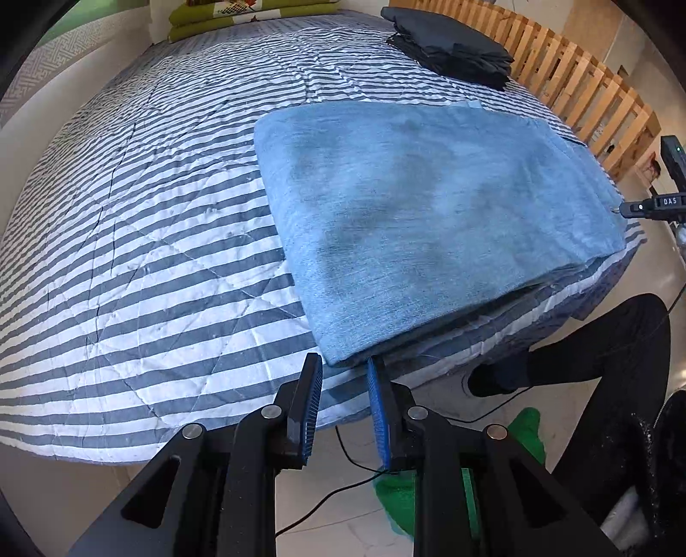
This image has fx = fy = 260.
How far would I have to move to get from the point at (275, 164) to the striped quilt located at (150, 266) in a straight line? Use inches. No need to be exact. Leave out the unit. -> 5
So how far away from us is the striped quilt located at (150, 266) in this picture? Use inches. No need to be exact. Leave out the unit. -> 7
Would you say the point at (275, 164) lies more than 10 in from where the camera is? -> no
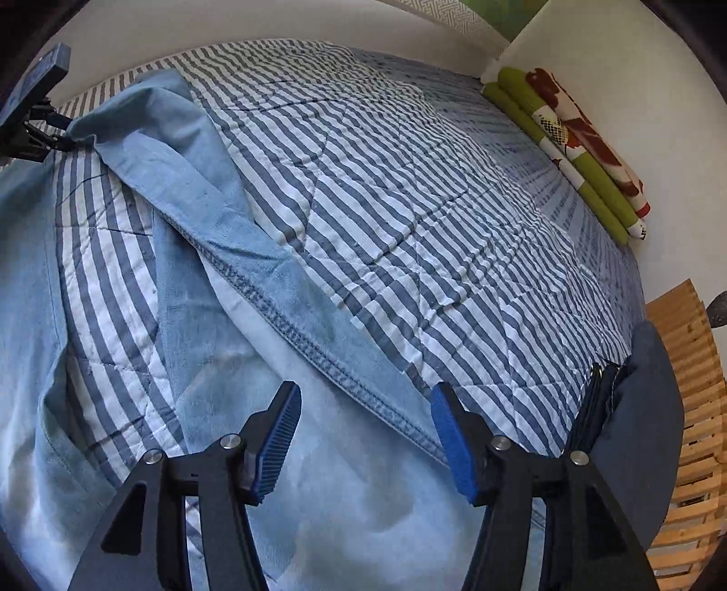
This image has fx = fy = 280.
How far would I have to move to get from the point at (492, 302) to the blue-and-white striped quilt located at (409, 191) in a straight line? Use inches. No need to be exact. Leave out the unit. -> 6
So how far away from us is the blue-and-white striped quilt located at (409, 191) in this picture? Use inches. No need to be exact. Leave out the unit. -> 12
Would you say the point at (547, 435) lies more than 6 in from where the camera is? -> yes
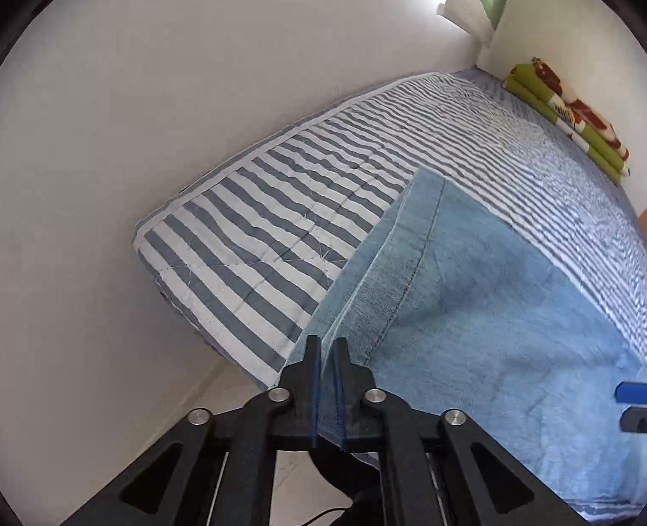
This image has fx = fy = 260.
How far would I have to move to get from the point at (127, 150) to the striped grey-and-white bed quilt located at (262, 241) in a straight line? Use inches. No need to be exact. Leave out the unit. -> 6
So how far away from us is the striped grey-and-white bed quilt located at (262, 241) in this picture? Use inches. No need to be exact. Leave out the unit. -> 8
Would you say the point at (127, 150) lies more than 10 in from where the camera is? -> no
